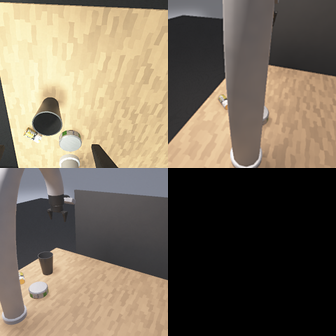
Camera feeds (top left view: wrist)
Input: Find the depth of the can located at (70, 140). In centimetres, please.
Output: 37.1 centimetres
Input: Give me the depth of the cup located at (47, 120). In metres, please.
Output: 0.315 metres
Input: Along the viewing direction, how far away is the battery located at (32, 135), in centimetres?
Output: 34.1 centimetres
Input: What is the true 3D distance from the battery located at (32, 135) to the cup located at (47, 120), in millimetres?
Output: 103 millimetres
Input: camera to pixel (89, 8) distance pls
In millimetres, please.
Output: 307 millimetres
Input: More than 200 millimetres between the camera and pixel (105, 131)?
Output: Yes
